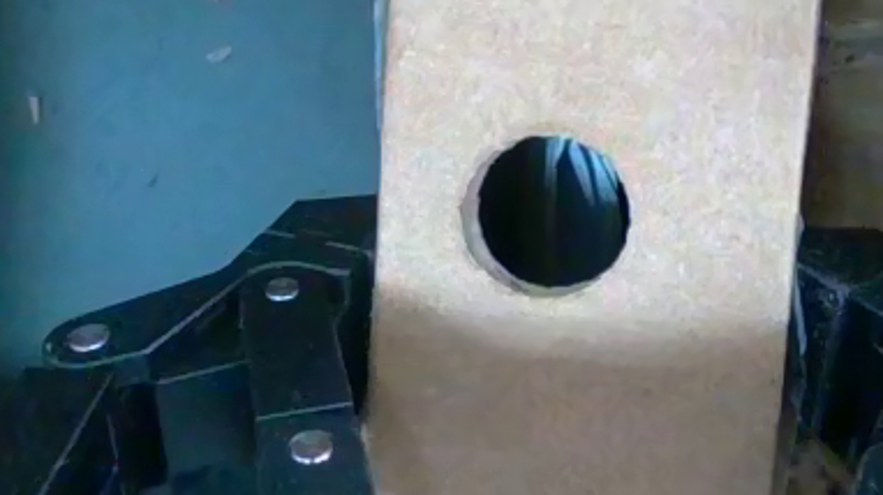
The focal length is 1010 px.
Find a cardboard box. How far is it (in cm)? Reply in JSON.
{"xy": [604, 107], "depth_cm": 11.6}
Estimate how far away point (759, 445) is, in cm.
12.0
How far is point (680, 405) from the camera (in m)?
0.12
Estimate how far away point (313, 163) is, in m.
0.33
